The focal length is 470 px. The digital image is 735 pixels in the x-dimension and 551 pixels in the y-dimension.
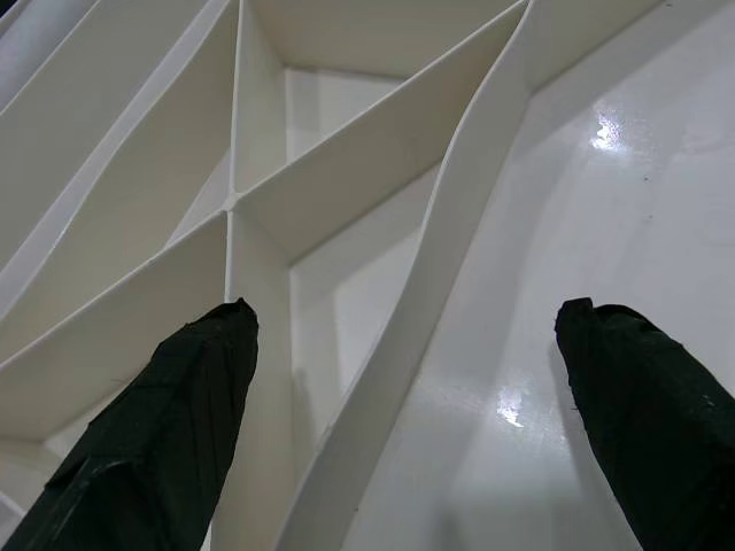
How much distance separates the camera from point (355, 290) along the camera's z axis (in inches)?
5.88

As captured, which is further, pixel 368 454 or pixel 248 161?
pixel 248 161

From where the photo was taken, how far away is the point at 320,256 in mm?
159

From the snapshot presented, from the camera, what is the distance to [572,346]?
0.10 m

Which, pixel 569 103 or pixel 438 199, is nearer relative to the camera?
pixel 438 199

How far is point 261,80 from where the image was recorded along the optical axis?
0.18 meters

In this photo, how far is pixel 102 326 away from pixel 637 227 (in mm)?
154

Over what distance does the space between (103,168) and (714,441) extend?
18.4 cm

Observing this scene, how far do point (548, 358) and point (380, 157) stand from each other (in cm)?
7.5

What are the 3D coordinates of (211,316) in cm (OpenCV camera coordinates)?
(-3.2, 0.9, 9.6)

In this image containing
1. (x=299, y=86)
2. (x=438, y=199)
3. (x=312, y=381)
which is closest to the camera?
(x=438, y=199)

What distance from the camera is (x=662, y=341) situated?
0.08 metres

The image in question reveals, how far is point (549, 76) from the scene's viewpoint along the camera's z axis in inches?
6.11

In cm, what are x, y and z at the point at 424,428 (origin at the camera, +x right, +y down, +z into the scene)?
(1.5, 4.1, 12.2)

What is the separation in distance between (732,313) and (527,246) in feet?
0.17

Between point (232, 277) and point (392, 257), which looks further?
point (392, 257)

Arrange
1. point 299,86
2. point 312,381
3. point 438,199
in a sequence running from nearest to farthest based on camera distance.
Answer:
point 438,199 → point 312,381 → point 299,86

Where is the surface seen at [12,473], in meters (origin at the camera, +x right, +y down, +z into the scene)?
(-0.105, 0.059, 0.136)

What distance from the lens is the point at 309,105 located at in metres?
0.20

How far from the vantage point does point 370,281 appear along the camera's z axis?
149 millimetres

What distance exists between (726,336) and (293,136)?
160 millimetres

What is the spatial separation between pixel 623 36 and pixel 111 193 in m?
0.19

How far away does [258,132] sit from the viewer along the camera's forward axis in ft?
0.54
